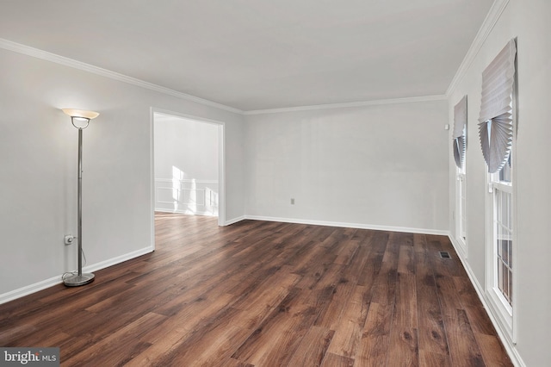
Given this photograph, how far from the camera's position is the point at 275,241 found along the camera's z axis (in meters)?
5.05

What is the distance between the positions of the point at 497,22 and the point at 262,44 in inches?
75.2

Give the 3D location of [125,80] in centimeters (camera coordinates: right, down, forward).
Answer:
(-196, -134, 400)

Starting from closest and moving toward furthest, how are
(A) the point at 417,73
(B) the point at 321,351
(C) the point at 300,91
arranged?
(B) the point at 321,351
(A) the point at 417,73
(C) the point at 300,91

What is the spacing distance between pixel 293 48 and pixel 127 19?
149cm

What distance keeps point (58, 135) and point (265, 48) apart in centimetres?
240

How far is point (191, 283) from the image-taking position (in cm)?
329

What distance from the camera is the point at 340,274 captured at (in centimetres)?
354

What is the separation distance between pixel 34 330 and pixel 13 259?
0.96m

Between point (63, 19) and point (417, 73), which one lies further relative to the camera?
point (417, 73)

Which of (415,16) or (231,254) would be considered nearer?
(415,16)

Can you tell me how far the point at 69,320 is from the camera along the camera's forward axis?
8.31ft

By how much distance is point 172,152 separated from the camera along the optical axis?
8109 mm

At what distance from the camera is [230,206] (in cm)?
653

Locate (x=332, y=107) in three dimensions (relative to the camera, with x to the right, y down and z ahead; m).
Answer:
(1.13, -1.51, 6.07)

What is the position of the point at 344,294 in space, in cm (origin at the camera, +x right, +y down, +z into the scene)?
(68, 108, 300)

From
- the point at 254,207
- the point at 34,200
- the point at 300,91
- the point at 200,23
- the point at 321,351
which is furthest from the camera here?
the point at 254,207

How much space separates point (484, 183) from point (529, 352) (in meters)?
1.47

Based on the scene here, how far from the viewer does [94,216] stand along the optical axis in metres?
3.69

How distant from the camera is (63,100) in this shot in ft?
11.0

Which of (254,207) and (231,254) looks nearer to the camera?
(231,254)

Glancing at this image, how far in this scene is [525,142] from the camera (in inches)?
67.3

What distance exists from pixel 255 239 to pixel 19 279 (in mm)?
3060
